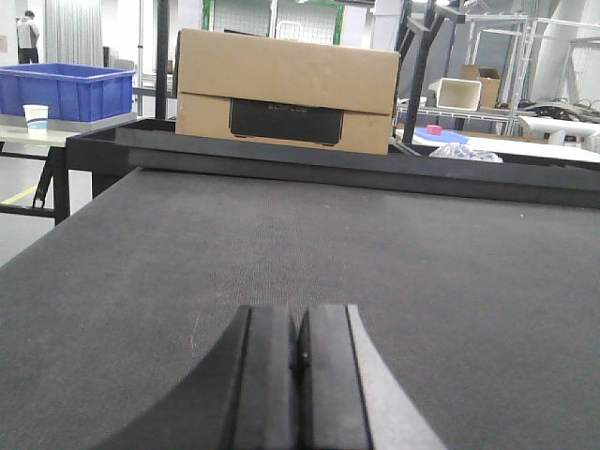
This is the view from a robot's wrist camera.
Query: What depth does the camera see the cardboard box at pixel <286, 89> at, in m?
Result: about 0.967m
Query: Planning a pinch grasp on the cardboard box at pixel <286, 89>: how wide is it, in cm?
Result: about 21.2cm
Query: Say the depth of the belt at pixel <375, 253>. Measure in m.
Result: about 0.650m
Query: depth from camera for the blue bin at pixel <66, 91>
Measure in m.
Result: about 1.486m
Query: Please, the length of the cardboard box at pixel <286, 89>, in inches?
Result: about 18.2in
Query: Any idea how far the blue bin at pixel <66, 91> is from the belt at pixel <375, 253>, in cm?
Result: about 125.8cm
